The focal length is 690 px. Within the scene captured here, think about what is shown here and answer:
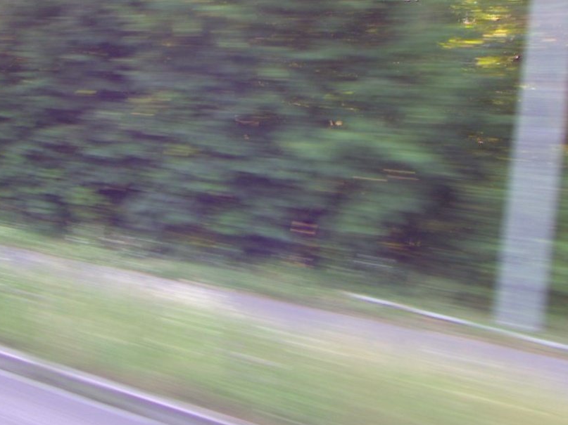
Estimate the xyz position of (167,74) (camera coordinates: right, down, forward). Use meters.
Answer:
(-1.86, -2.12, 10.85)

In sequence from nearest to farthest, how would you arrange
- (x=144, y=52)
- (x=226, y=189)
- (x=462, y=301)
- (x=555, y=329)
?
1. (x=555, y=329)
2. (x=462, y=301)
3. (x=226, y=189)
4. (x=144, y=52)

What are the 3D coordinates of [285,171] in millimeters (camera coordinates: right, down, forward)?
(-11, -577, 10177)

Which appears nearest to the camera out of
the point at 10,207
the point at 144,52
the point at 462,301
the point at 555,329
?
the point at 555,329

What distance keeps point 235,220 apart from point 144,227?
170 cm

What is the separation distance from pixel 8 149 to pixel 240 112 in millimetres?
4816

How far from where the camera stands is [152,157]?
1118 cm

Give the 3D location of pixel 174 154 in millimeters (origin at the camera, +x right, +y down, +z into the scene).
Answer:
(-1798, -920, 11190)

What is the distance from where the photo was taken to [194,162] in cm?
1066

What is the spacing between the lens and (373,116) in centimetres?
1099

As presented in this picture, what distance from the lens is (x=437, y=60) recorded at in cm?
942

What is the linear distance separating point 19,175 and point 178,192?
315cm

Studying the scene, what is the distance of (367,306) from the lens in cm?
919

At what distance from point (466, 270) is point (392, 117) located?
7.72 feet

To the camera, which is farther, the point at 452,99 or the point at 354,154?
the point at 354,154

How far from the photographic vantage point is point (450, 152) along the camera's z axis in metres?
11.0

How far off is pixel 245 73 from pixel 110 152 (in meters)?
3.04

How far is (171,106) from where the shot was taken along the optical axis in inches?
432

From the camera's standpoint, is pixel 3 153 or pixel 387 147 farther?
pixel 3 153

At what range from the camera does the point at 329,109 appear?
1119 cm

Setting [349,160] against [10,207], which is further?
[10,207]

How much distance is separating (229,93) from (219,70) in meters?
0.43

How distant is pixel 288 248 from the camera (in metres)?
11.1
